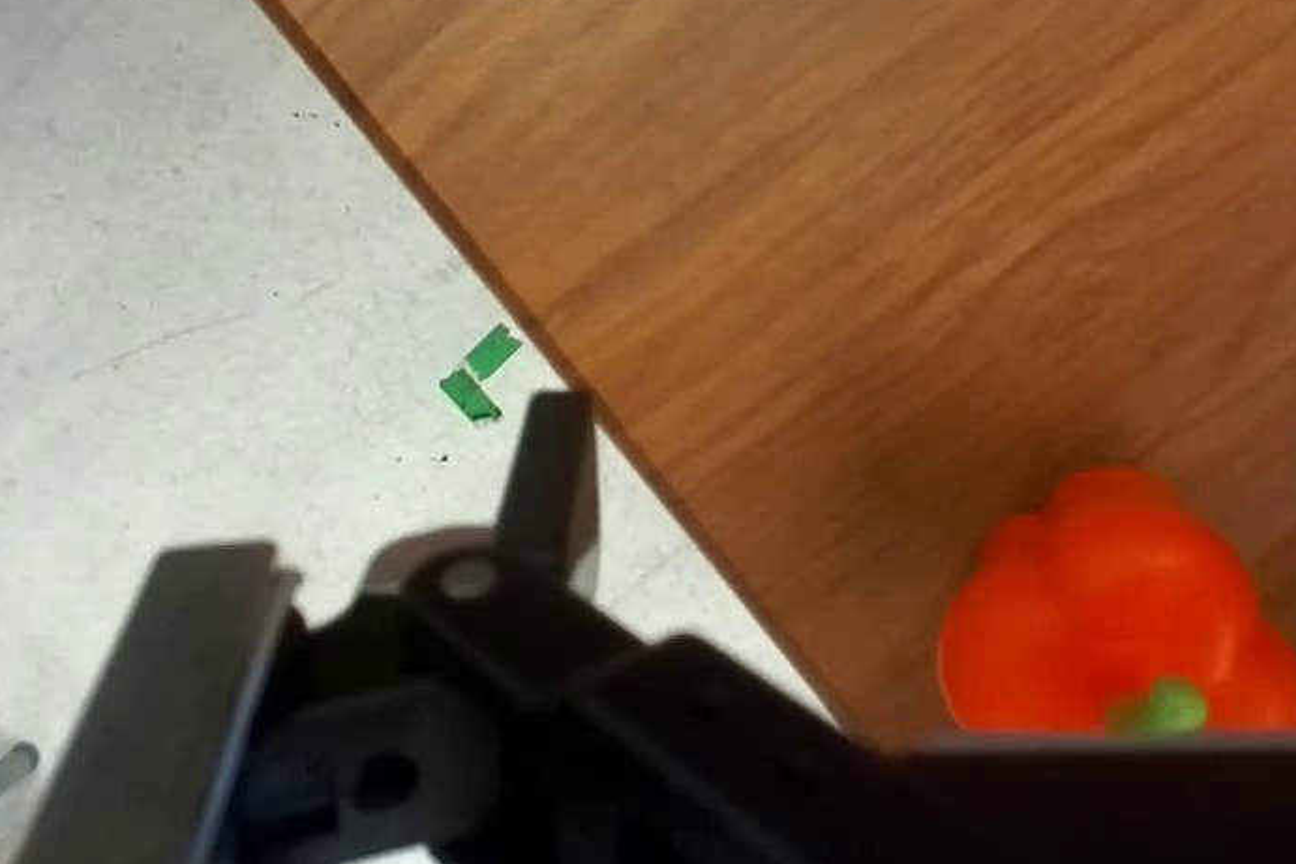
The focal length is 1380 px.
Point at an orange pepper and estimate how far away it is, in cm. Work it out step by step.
Position in the image: (1113, 615)
Opposite edges: (949, 602), (1263, 602)
Apparent size = 1263 - 949 = 314 px
True size ≈ 4.4 cm
Depth = focal length · true size / apparent size = 1380 · 4.4 / 314 = 19.3 cm
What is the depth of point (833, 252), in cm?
24.0
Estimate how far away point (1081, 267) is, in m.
0.234
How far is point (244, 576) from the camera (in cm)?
11.1
